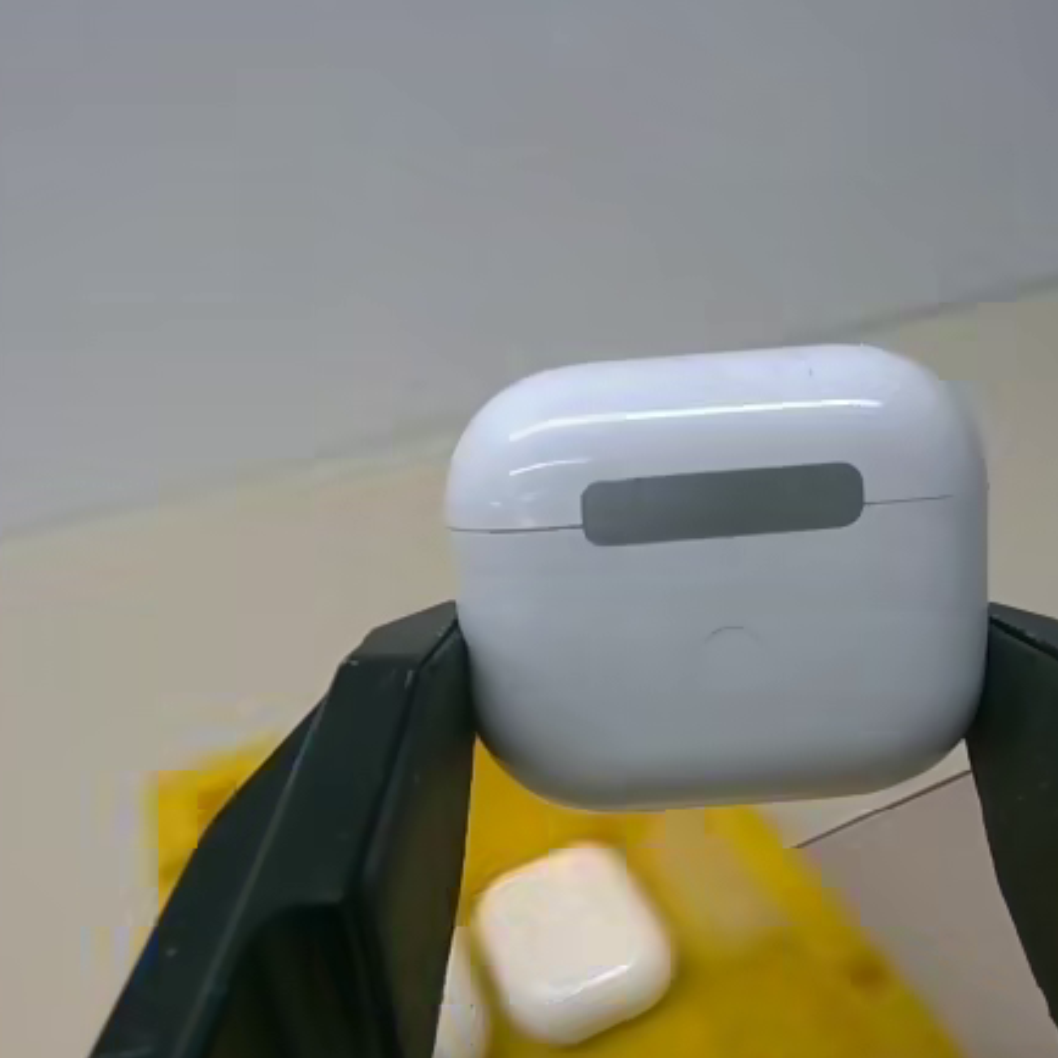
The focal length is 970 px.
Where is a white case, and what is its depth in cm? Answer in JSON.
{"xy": [720, 552], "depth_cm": 8.4}
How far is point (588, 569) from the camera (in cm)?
8.4
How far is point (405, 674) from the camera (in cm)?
8.2
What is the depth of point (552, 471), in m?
0.08
